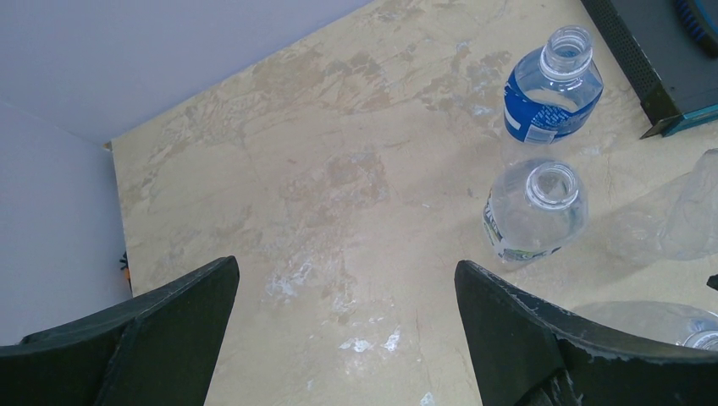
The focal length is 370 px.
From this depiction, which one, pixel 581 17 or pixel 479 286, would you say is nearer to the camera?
pixel 479 286

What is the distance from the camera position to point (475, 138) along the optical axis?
17.61 inches

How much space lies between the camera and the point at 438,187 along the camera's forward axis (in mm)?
443

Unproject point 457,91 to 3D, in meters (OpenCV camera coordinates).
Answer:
(0.121, -0.145, 0.470)

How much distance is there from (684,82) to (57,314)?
73.7cm

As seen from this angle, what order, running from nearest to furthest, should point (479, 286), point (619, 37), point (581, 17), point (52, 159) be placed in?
point (479, 286) → point (619, 37) → point (581, 17) → point (52, 159)

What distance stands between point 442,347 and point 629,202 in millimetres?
253

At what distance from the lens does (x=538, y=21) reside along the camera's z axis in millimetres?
468

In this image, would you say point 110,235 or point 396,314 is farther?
point 110,235

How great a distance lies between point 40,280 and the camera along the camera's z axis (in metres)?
0.430

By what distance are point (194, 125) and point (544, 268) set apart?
52.6 centimetres

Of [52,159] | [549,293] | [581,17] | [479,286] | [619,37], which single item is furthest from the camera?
[52,159]

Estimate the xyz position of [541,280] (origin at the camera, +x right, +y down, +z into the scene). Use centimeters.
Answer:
(18.9, 8.1, 38.6)

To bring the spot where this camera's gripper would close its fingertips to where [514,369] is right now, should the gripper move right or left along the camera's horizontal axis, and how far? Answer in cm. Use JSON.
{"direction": "right", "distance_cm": 4.5}

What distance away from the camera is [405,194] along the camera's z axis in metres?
0.451

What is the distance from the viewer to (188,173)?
543mm

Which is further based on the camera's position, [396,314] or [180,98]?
[180,98]

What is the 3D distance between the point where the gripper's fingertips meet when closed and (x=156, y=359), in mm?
75

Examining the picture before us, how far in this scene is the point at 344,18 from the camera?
0.548m

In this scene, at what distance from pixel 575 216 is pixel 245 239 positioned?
0.389 metres

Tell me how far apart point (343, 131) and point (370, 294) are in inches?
8.61

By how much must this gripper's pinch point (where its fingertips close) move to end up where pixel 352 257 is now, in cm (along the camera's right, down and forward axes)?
(-0.6, 4.0, 29.8)

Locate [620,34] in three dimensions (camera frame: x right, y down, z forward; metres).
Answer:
(0.288, -0.191, 0.406)

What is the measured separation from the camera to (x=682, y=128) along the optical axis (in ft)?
1.261

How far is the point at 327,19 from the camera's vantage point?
1.796 feet

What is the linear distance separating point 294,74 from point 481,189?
320 millimetres

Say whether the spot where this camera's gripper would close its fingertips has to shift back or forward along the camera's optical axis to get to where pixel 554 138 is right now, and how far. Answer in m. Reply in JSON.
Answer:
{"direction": "forward", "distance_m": 0.164}
